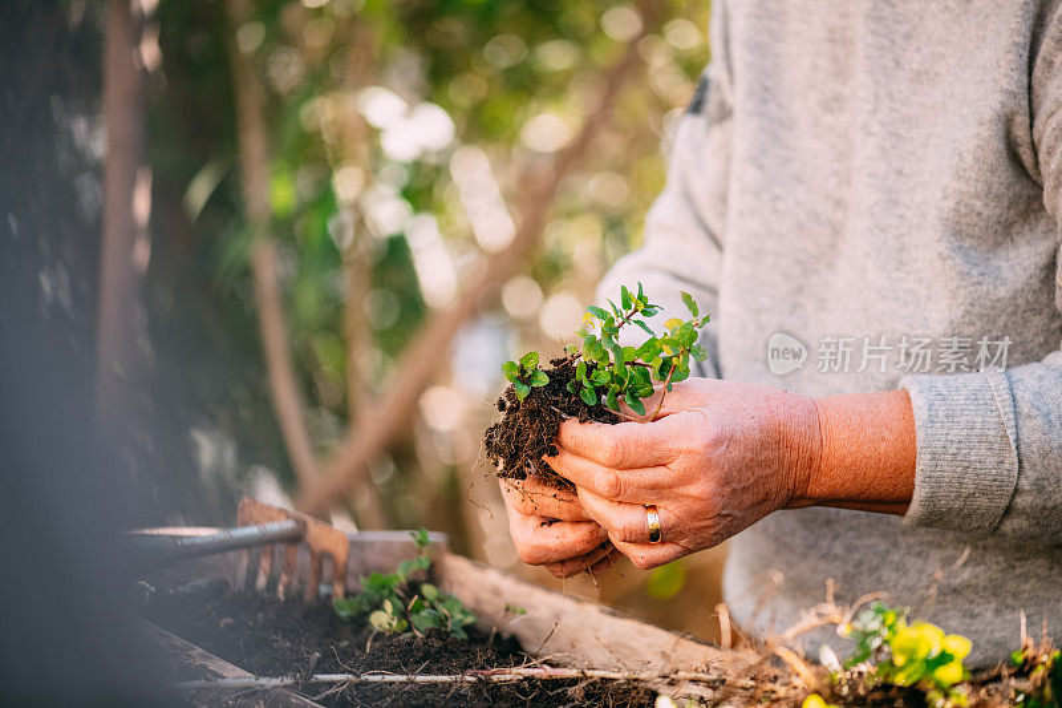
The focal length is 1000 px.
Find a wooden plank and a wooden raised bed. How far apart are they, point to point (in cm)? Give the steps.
Wooden plank: at (579, 624), depth ~ 58.8 cm
Wooden raised bed: at (490, 601), depth ~ 62.5 cm
Offset in the image plane ~ 5.4 cm
Depth offset = 62.5 - 58.8 = 3.7 cm
Distance = sqrt(offset in the image plane**2 + depth offset**2) = sqrt(5.4**2 + 3.7**2) = 6.5 cm
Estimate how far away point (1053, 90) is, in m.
0.52
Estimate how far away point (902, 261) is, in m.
0.59
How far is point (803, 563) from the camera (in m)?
0.63
